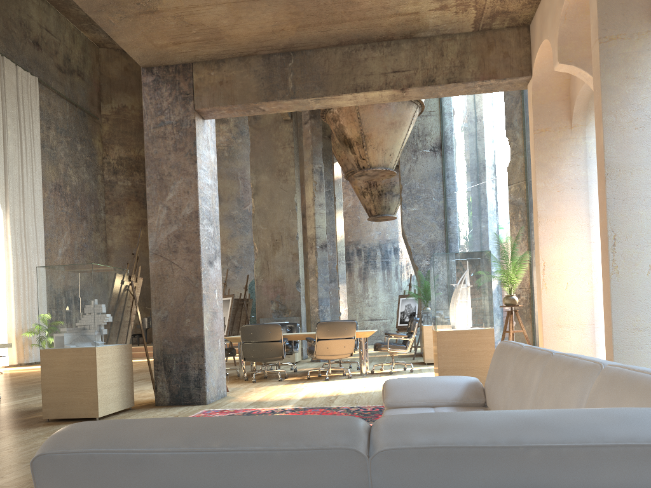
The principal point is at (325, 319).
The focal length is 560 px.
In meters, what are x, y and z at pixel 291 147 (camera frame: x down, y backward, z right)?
(-4.08, -13.21, -0.80)

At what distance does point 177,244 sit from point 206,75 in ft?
6.32

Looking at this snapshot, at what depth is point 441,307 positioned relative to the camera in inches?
2438

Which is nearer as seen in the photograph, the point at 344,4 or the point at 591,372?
the point at 591,372

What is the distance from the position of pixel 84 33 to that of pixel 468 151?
4366 cm

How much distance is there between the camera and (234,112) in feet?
21.1

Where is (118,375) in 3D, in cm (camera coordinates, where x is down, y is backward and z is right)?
(59, -587, -217)

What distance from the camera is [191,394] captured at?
6288 millimetres

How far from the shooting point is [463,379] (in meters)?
3.24

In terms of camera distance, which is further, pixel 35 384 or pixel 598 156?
pixel 35 384

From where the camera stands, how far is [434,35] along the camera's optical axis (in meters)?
5.92

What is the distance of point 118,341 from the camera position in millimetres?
51980

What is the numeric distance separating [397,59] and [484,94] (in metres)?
24.3

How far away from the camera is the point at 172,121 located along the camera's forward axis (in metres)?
6.31

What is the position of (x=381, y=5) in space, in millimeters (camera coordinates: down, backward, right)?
(-2982, -5301, 528)

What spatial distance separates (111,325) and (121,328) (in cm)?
92

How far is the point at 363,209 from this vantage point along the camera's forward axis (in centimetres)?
1944

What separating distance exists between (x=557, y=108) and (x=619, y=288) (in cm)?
277

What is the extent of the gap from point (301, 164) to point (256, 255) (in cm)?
871

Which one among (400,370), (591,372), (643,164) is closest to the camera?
(591,372)

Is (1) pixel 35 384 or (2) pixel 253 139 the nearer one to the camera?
(1) pixel 35 384

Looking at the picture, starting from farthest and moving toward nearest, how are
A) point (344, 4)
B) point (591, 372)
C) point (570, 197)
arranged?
point (570, 197) > point (344, 4) > point (591, 372)

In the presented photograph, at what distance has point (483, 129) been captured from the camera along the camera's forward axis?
26.8 meters
